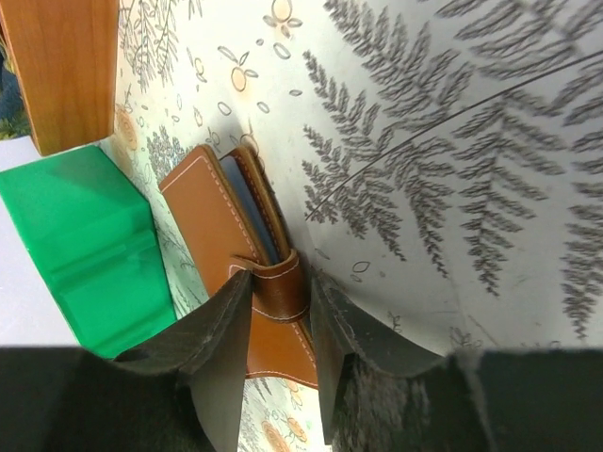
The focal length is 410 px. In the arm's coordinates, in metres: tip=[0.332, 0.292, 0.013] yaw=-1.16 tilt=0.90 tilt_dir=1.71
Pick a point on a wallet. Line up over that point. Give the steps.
Wallet: pixel (217, 192)
Spot straight below the gripper: (281, 280)
Offset right in the picture ≈ -0.030 m
Offset up in the picture ≈ 0.026 m
Picture right, in the arm's axes = (cos(yaw), sin(yaw)) = (cos(-1.16), sin(-1.16)) = (0.399, -0.917)
Picture up, in the arm's axes = (-sin(yaw), cos(yaw)) = (0.917, 0.399)
Move = offset right * picture right + offset up * picture up = -0.030 * (0.399, -0.917) + 0.026 * (0.917, 0.399) = (0.012, 0.038) m
Goal = tip + move = (0.332, 0.292) + (0.012, 0.038) = (0.344, 0.330) m
Length of the move = sqrt(0.012^2 + 0.038^2) = 0.040 m
Already lined up (within 0.02 m)? 0.040 >= 0.02, so no
